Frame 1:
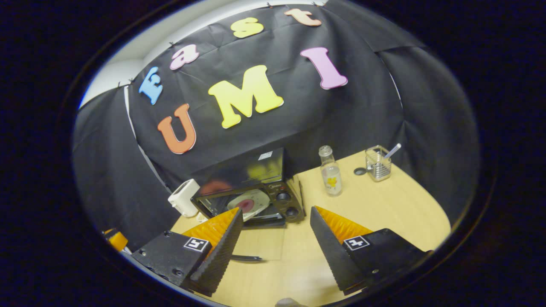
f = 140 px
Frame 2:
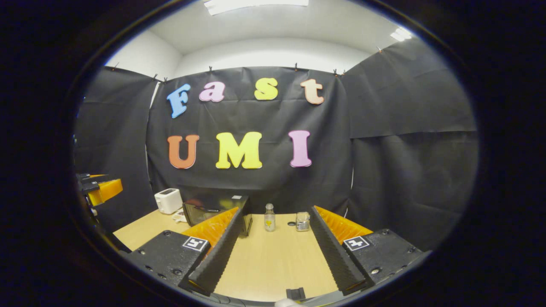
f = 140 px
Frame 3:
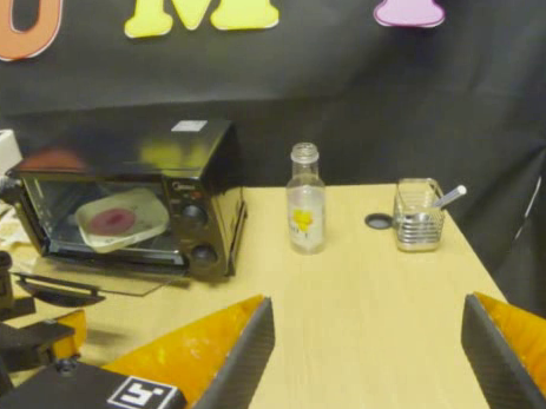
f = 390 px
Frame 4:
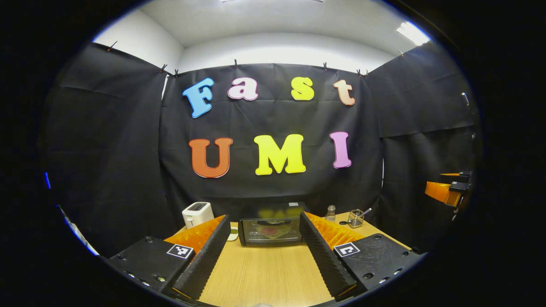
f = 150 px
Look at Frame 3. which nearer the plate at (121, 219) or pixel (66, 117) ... the plate at (121, 219)
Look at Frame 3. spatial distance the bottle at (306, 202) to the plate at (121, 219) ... 298 millimeters
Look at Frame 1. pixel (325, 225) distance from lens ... 96 millimeters
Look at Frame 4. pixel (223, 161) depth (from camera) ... 893 millimeters
